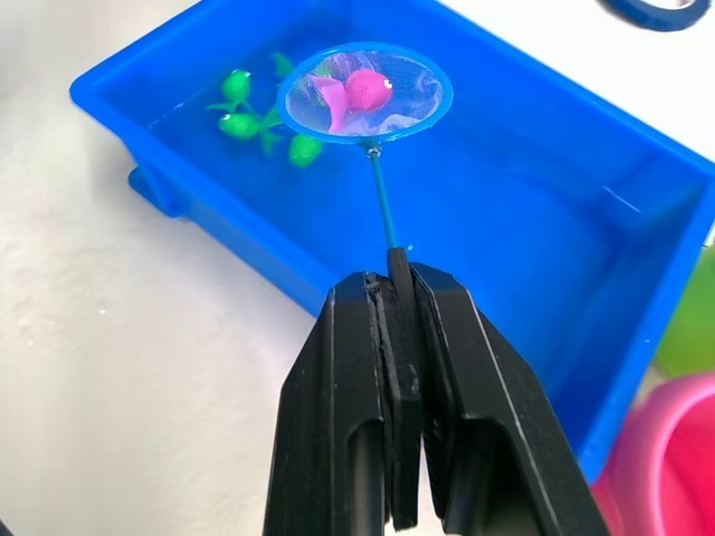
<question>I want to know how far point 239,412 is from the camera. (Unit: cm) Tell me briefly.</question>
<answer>Point 239,412 appears at a camera distance of 23.8 cm.</answer>
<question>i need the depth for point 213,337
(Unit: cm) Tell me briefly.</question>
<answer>Point 213,337 lies at roughly 25.4 cm from the camera.</answer>
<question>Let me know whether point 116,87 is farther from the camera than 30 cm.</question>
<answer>Nope</answer>
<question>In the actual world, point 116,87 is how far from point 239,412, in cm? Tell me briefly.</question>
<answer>The direct distance between point 116,87 and point 239,412 works out to 18.9 cm.</answer>
